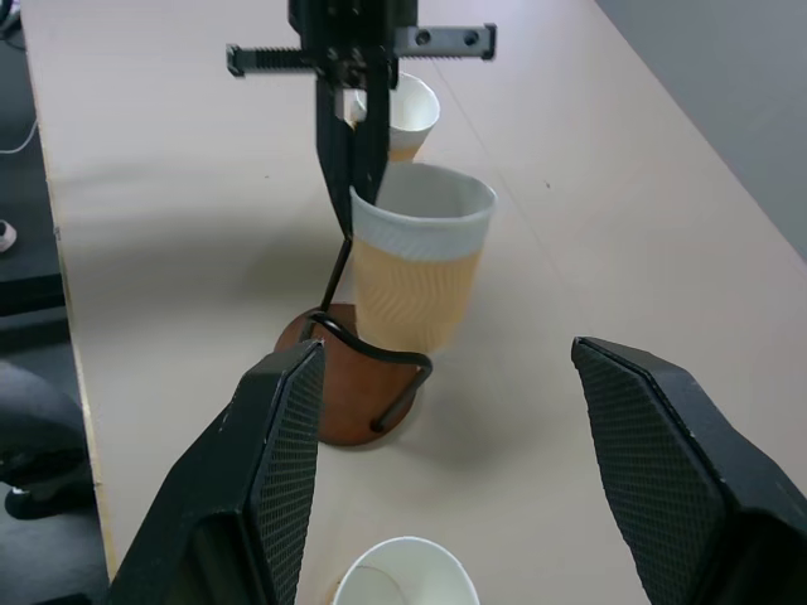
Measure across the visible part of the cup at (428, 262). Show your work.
Real span ≈ 6.0 cm
Edges: (354, 241), (473, 275)
Span in the image = √((473 − 354)² + (275 − 241)²) = 124 px
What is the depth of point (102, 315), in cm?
32.8
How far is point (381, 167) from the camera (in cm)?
22.8
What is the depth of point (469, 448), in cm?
36.3
